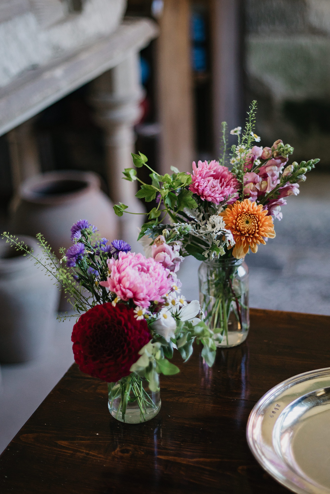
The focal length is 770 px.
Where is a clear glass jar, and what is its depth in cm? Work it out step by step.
Location: (225, 299)
Edge pixels: (220, 258), (231, 346)
Size in pixels = sqrt((231 - 220)^2 + (346 - 258)^2) = 89 px
True size ≈ 13.7 cm
Depth = focal length * true size / size in pixels = 770 * 13.7 / 89 = 118.5 cm
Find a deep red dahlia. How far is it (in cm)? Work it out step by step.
Location: (108, 341)
Edge pixels: (86, 373), (131, 309)
Size in pixels = sqrt((131 - 86)^2 + (373 - 309)^2) = 78 px
True size ≈ 9.8 cm
Depth = focal length * true size / size in pixels = 770 * 9.8 / 78 = 96.7 cm
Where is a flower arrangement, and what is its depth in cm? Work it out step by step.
Location: (218, 212)
Edge pixels: (175, 269), (254, 101)
Size in pixels = sqrt((254 - 175)^2 + (269 - 101)^2) = 186 px
True size ≈ 26.5 cm
Depth = focal length * true size / size in pixels = 770 * 26.5 / 186 = 109.7 cm
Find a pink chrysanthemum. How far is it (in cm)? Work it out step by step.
Location: (137, 278)
Edge pixels: (108, 269), (170, 289)
Size in pixels = sqrt((170 - 108)^2 + (289 - 269)^2) = 65 px
True size ≈ 8.0 cm
Depth = focal length * true size / size in pixels = 770 * 8.0 / 65 = 94.8 cm
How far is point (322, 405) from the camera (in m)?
1.092
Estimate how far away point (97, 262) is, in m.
1.033
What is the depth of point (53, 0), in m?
1.758
